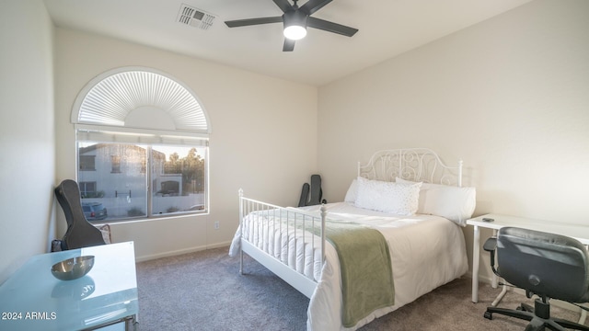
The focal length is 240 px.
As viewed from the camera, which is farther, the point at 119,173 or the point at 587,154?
the point at 119,173

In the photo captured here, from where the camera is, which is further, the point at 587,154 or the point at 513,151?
the point at 513,151

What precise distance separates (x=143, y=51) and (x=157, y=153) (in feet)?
4.35

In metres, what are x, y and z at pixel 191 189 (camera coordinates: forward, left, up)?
(3.63, 1.52, -0.36)

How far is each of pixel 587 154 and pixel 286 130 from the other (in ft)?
11.6

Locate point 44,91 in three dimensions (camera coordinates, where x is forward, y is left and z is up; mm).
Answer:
(2266, 2316, 687)

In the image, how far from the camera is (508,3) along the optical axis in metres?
2.31

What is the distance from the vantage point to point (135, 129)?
314 cm

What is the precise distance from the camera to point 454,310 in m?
2.10

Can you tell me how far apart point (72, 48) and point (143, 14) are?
1058mm

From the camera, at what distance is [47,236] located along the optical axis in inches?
92.7

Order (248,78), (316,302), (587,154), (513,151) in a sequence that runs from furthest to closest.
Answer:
1. (248,78)
2. (513,151)
3. (587,154)
4. (316,302)

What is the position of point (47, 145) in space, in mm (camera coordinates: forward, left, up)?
(2367, 2393, 192)

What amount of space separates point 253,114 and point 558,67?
3545mm

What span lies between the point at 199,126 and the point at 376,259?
295 centimetres

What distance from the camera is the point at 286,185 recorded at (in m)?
4.41

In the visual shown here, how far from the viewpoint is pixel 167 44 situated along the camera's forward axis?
3.10 metres

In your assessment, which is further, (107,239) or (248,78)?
(248,78)

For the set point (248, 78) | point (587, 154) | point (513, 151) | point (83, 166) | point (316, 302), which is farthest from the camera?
point (248, 78)

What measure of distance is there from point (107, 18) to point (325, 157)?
11.6 ft

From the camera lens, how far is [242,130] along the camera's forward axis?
154 inches

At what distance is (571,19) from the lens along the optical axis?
2.10 metres

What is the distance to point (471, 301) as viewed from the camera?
2240 mm
